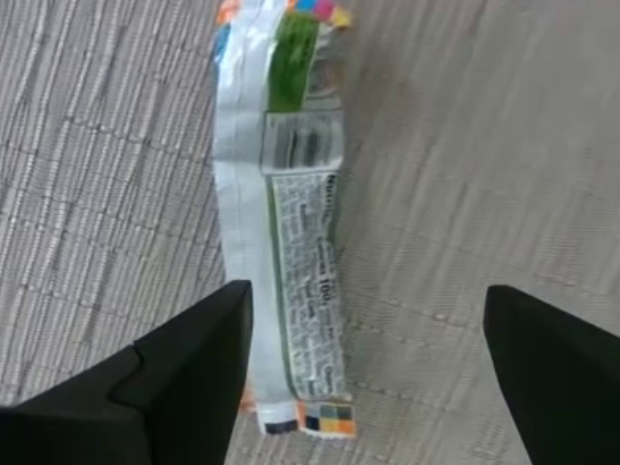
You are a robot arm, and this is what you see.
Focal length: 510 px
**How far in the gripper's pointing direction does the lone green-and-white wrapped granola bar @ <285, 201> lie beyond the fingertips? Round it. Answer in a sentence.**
To be level with the lone green-and-white wrapped granola bar @ <285, 201>, the gripper must still advance 5 cm.

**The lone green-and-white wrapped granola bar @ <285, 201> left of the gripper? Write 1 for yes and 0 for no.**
1

